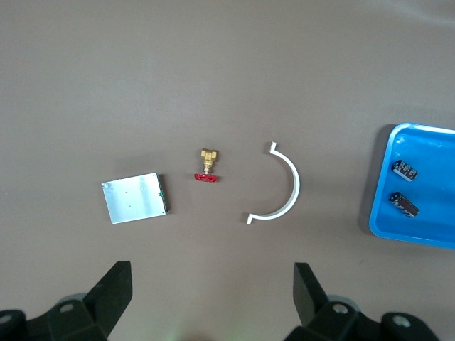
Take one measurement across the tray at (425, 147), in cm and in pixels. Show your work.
True size: about 26.2 cm
Opposite edges: (410, 242), (430, 127)
Apparent size = sqrt((430 - 410)^2 + (242 - 127)^2) = 117 px
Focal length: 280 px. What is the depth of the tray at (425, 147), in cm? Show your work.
Depth = focal length * true size / apparent size = 280 * 26.2 / 117 = 62.7 cm
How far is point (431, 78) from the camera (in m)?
0.607
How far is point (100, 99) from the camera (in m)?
0.631
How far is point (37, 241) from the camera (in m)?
0.680
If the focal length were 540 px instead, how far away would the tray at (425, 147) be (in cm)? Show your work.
Depth = focal length * true size / apparent size = 540 * 26.2 / 117 = 120.9 cm
